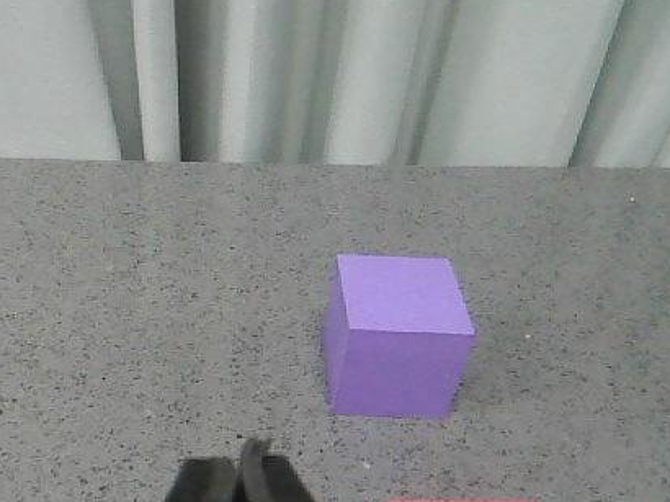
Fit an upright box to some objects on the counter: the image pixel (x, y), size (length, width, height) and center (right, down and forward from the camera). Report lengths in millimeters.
1. purple cube: [399, 334]; [64, 60, 60]; [27, 47, 424] mm

